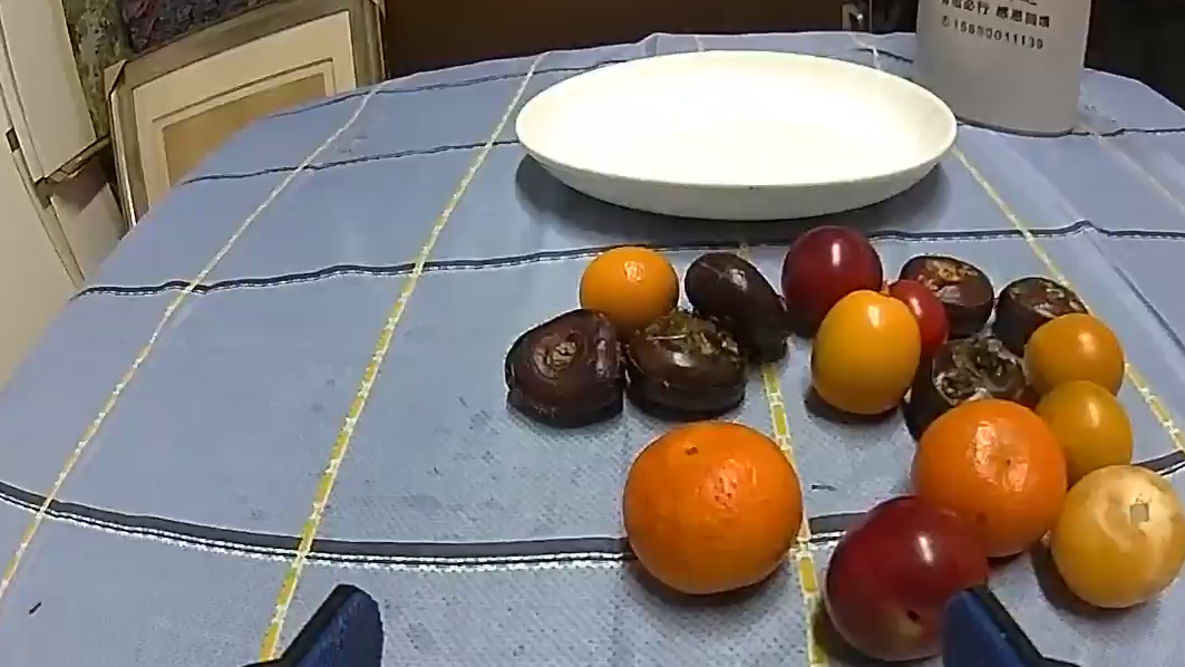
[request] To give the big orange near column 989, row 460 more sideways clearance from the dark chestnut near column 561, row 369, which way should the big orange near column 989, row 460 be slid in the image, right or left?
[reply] Right
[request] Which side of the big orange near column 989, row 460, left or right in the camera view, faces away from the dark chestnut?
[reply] Right
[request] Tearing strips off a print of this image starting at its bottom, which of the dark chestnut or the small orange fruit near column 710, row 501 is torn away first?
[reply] The small orange fruit
